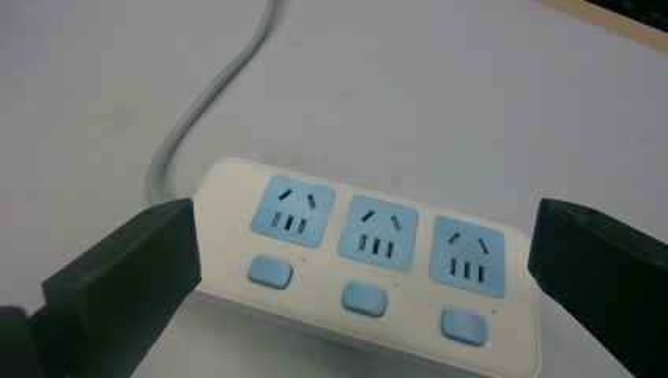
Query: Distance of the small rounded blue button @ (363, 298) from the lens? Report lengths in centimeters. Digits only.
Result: 14.5
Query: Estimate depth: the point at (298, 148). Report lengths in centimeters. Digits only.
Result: 22.8
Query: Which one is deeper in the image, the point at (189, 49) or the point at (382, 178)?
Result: point at (189, 49)
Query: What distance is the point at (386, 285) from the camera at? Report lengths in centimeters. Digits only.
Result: 15.0
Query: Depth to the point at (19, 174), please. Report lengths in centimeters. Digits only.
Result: 20.6
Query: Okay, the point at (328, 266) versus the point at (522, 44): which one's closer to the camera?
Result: point at (328, 266)
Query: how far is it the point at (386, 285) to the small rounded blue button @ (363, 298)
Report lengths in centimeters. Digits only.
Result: 1.2
